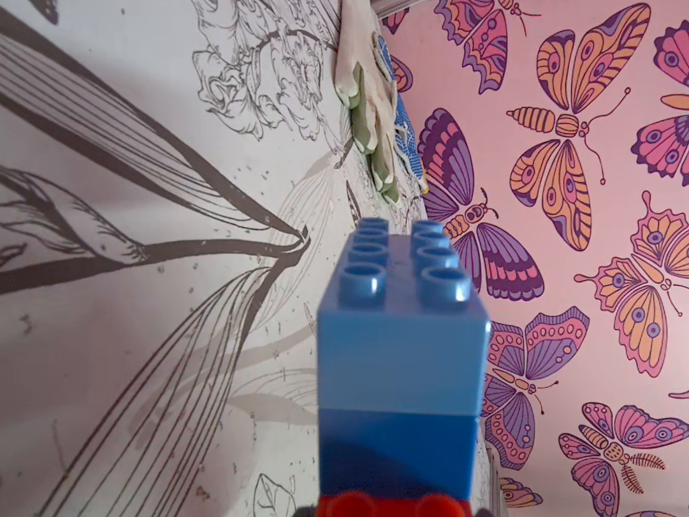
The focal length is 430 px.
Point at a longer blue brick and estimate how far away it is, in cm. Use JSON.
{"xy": [391, 455], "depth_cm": 8.8}
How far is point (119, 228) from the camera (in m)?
0.126
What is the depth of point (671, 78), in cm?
61.6
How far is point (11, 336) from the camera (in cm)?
9.4
